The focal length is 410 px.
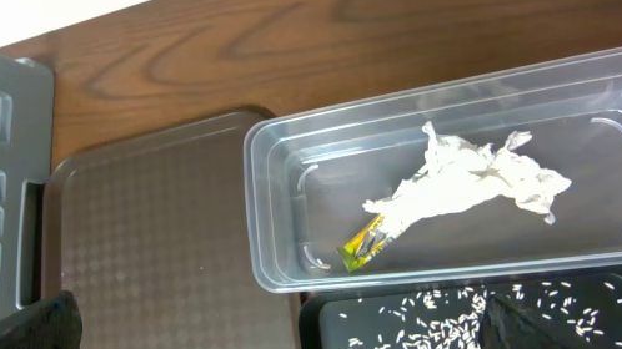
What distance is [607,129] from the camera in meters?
0.356

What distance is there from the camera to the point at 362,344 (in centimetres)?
36.1

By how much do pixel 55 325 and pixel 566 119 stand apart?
401 mm

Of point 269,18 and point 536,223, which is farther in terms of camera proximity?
point 269,18

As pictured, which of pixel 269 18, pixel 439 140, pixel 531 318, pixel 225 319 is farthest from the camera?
pixel 269 18

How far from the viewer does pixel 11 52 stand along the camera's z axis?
0.551m

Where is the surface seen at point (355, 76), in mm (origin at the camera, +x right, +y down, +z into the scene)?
(44, -100, 422)

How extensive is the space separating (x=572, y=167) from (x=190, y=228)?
0.358m

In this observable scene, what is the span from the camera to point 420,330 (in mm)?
354

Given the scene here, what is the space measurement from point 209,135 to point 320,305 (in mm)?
216

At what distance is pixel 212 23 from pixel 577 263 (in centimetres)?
42.9

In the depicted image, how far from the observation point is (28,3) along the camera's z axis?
0.488 metres

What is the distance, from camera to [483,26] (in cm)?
40.4

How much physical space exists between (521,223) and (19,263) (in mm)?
509

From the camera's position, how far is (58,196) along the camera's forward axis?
46.9 centimetres

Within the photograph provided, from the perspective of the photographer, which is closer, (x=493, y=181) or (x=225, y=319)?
(x=493, y=181)

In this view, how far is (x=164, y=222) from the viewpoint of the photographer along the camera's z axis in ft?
1.416

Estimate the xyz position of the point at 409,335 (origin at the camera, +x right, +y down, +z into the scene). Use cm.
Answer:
(8.3, 13.9, 35.5)

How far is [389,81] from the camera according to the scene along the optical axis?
41.3 centimetres

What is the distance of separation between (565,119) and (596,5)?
113mm

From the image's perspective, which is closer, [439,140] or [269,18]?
[439,140]

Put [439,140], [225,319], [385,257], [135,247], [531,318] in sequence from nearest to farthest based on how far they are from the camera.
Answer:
[531,318]
[439,140]
[385,257]
[225,319]
[135,247]

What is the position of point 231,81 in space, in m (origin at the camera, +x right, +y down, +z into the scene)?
(-0.090, -0.105, 0.454)
